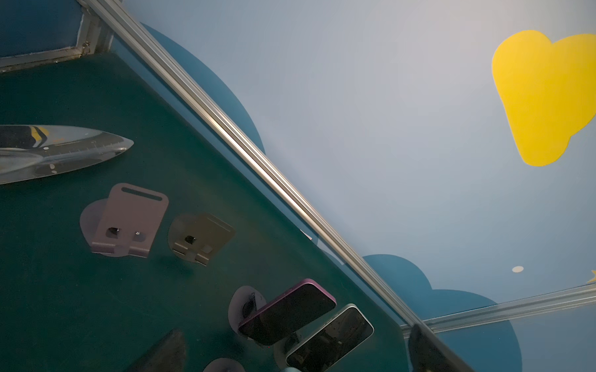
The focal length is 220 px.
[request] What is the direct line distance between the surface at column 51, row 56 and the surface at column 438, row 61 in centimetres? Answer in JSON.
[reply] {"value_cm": 61}
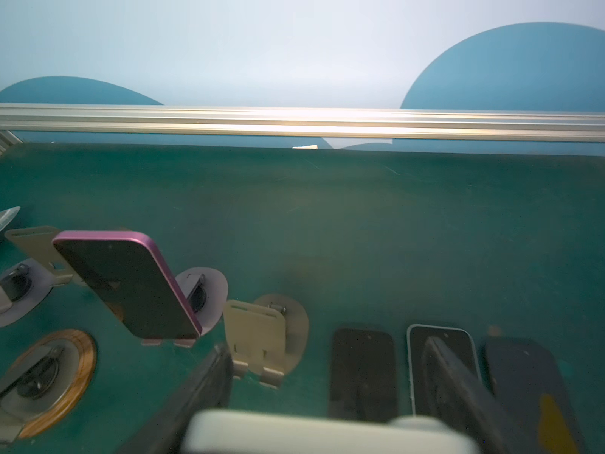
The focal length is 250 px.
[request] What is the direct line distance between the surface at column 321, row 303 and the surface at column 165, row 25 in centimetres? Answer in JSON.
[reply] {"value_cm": 40}
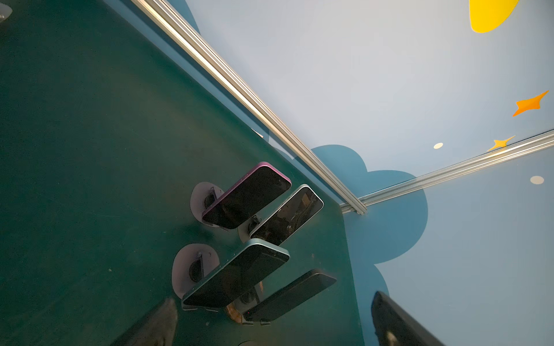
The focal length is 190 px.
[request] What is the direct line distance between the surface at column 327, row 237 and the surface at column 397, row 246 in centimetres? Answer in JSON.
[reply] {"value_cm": 29}
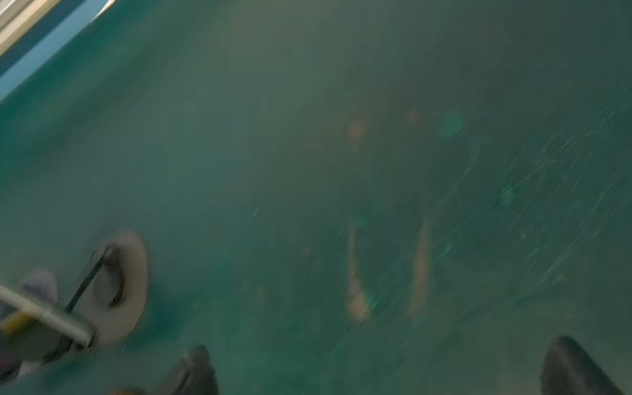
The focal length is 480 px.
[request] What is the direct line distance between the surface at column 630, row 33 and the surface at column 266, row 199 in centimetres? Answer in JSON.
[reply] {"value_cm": 26}
